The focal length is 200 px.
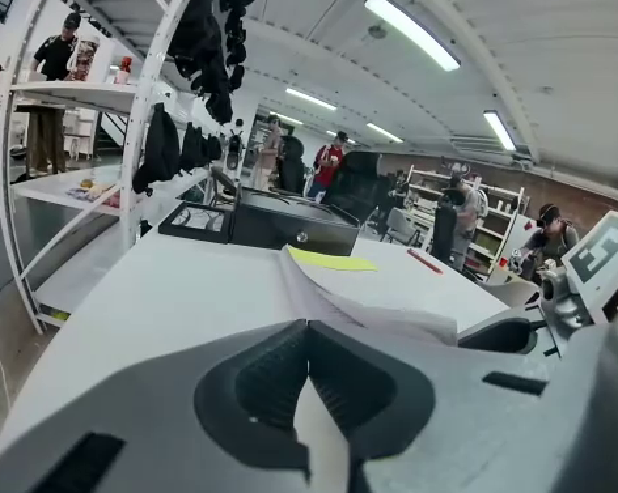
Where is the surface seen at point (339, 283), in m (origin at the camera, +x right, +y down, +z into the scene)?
(0.044, 0.052, 0.279)

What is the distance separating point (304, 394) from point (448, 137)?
514.3 cm

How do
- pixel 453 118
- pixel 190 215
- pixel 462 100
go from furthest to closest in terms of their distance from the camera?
pixel 453 118
pixel 462 100
pixel 190 215

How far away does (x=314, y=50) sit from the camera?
2.121 metres

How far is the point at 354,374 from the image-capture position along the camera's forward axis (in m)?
0.076

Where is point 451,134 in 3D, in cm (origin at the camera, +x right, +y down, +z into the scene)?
(317.3, -239.9, 340.1)

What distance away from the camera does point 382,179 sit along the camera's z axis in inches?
42.27

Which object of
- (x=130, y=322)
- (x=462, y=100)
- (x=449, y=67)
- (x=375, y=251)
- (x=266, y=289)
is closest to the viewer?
(x=130, y=322)

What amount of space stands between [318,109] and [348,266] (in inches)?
190.38

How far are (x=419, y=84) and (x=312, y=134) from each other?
287.7cm

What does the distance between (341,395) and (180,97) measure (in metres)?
2.590

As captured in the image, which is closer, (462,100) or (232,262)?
(232,262)

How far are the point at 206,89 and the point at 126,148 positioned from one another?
71.6cm

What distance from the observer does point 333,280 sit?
11.05 inches

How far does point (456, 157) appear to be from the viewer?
11.793ft

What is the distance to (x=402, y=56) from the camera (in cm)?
179.6

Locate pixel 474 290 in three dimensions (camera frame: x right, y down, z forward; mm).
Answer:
(434, 127, 435)

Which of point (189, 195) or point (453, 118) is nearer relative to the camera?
point (189, 195)

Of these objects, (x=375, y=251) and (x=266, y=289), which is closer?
(x=266, y=289)

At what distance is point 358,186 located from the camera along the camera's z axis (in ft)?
3.825

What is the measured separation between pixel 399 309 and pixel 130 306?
30.9 cm

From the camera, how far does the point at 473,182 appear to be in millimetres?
3321

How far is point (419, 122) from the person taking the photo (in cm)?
348.4
